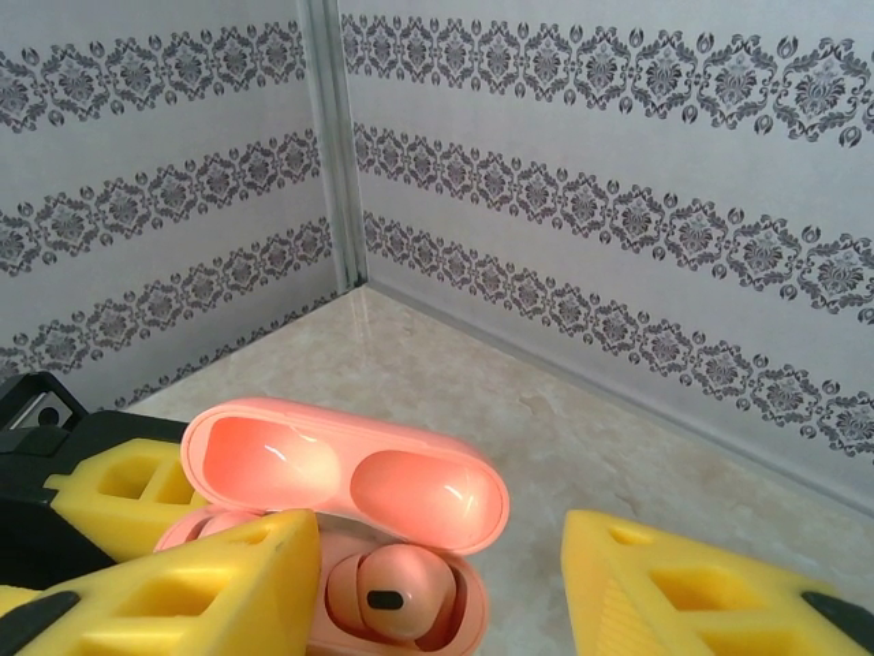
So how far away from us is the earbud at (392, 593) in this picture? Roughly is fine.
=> 9 cm from the camera.
